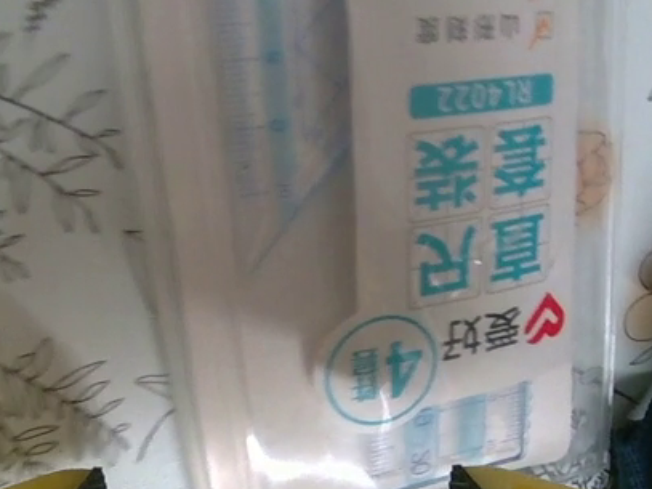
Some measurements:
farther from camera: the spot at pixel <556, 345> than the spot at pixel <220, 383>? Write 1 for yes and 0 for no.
1

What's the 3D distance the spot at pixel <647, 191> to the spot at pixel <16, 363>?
121 mm

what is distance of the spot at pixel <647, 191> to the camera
130 mm

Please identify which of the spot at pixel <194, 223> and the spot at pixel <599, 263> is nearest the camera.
The spot at pixel <194, 223>

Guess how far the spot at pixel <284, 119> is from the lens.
100 mm

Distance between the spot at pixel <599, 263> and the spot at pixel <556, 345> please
18 mm

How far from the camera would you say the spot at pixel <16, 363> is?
92 mm

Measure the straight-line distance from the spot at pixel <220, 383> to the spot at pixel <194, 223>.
28 mm

